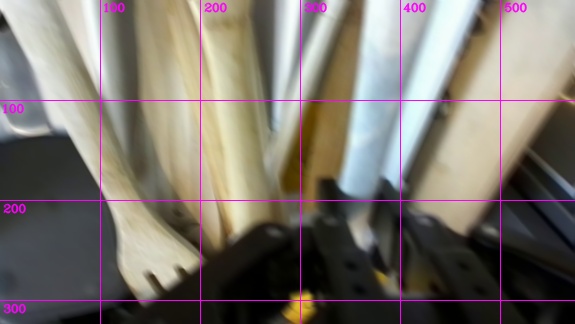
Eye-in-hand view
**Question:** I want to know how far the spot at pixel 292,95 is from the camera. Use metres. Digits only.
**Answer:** 0.216

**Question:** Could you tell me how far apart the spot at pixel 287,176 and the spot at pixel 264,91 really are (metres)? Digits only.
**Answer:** 0.094

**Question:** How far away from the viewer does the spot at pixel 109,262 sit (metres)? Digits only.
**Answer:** 0.260

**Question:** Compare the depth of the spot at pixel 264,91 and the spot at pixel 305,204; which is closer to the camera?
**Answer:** spot at pixel 264,91

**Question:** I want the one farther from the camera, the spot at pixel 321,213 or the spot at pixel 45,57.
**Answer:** spot at pixel 45,57

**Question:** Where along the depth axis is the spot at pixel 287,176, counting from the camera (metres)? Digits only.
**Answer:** 0.303

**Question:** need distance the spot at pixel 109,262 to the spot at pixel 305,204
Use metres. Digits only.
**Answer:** 0.138

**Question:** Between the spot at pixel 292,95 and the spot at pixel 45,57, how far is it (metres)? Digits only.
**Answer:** 0.119

